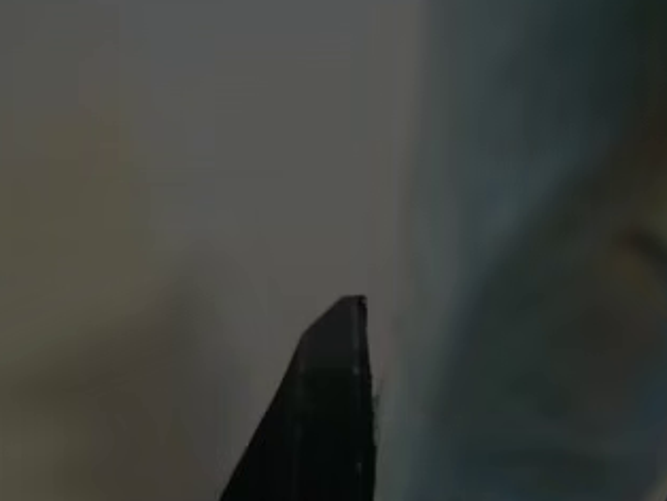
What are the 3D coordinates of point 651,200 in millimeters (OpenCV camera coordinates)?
(20, -3, 55)

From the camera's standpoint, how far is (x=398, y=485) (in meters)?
0.064

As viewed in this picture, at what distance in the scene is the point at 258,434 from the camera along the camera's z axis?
0.270 feet

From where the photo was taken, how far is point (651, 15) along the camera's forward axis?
5.0 centimetres

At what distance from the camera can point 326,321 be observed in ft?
0.308

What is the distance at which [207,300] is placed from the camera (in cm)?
29.9

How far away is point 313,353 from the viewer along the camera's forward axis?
0.086 meters

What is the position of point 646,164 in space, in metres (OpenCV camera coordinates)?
(0.020, -0.005, 0.054)

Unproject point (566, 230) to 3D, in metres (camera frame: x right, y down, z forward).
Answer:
(0.015, -0.001, 0.057)

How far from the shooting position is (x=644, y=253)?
5.7 centimetres

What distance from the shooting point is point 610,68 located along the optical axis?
0.170ft

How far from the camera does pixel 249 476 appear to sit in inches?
3.04
